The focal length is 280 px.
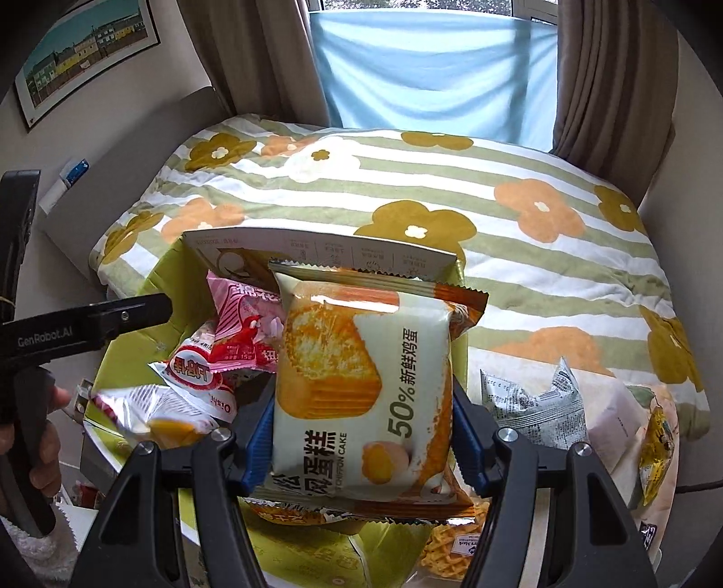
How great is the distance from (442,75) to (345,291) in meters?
1.200

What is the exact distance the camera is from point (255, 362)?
0.189m

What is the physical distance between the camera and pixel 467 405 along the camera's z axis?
3.55 inches

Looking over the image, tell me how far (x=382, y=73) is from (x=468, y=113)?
400mm

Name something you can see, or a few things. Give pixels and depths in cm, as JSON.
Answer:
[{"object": "chiffon cake pack", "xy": [362, 385], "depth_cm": 8.5}]

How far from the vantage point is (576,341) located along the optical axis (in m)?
0.363

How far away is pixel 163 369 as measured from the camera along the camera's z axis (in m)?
0.186

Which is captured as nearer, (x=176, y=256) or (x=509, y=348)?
(x=176, y=256)

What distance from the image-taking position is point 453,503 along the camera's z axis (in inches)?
3.27

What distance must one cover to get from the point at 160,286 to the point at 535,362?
0.416m

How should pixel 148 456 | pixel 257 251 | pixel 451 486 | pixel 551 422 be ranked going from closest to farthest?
1. pixel 148 456
2. pixel 451 486
3. pixel 551 422
4. pixel 257 251

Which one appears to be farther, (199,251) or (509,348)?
(509,348)

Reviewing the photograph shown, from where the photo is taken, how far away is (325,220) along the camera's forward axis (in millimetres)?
628

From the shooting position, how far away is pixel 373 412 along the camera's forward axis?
0.268 feet

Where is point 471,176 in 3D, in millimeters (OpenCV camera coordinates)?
(300, -364, 661)

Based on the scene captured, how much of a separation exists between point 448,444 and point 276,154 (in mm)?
1033

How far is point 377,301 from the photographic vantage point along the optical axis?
0.098 metres

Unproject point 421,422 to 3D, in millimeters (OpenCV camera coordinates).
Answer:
(19, 36, 82)
